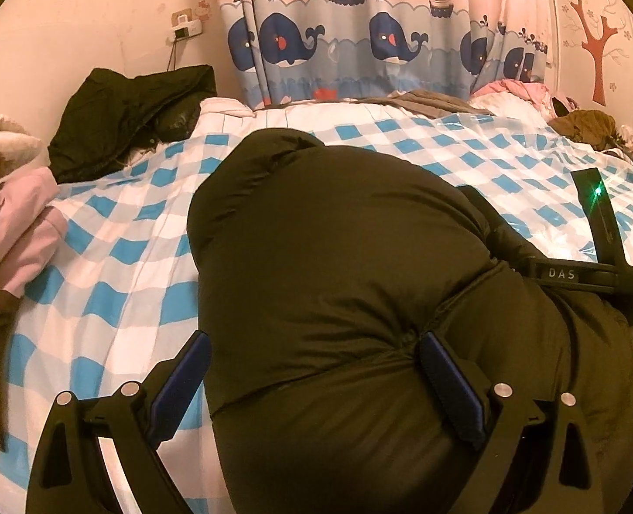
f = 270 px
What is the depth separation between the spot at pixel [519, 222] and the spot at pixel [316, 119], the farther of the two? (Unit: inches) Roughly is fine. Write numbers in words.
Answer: thirteen inches
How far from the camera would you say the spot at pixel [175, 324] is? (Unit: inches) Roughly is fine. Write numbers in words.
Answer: nine inches
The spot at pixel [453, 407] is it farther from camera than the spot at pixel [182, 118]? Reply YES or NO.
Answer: NO
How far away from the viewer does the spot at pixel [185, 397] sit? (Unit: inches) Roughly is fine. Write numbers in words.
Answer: three inches
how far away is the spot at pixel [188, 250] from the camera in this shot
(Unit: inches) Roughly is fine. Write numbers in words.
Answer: thirteen inches
